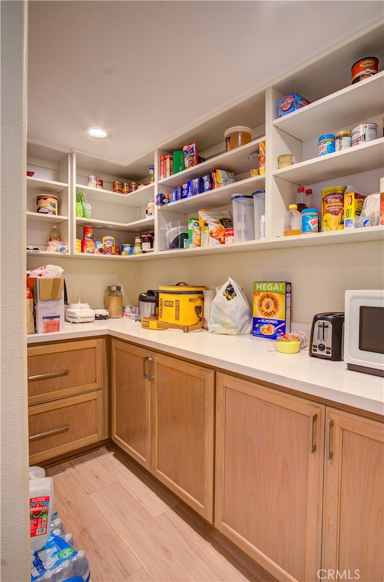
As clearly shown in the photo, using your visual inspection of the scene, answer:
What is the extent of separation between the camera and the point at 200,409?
4.73 feet

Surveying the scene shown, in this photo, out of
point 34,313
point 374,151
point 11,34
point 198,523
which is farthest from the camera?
point 34,313

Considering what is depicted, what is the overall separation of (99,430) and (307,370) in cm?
167

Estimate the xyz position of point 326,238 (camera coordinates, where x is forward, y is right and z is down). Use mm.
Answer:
(1412, 638, -250)

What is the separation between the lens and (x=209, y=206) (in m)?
2.22

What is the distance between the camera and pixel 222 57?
1.36m

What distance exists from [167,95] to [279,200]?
0.84 metres

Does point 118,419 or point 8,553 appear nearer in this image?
point 8,553

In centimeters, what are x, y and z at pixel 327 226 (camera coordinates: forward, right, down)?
(142, 64, -30)

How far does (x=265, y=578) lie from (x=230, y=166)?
2.12 m

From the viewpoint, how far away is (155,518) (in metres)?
1.58

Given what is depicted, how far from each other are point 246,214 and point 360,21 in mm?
912

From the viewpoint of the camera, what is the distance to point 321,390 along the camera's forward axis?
0.99 meters

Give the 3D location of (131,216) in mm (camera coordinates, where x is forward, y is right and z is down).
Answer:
(3088, -624, -770)

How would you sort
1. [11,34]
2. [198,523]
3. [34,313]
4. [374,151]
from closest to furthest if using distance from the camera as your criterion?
[11,34], [374,151], [198,523], [34,313]

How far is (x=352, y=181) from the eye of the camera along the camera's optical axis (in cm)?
153

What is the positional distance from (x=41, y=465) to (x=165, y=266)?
68.4 inches

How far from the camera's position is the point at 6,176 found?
48cm

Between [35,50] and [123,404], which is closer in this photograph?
[35,50]

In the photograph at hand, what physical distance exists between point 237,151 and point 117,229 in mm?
1603

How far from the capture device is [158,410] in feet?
5.62

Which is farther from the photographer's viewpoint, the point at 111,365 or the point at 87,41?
the point at 111,365

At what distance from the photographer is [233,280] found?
1.98 metres
